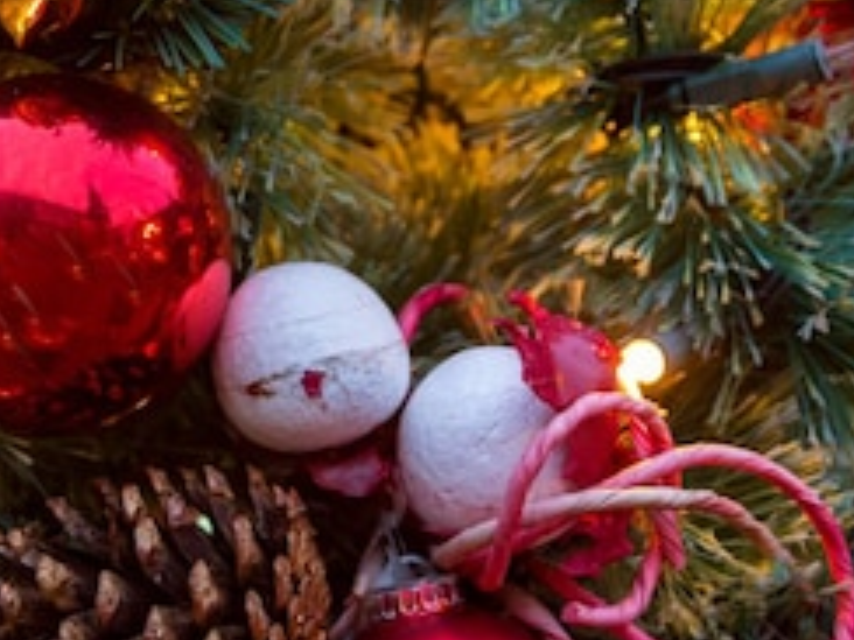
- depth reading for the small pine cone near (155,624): 24 in
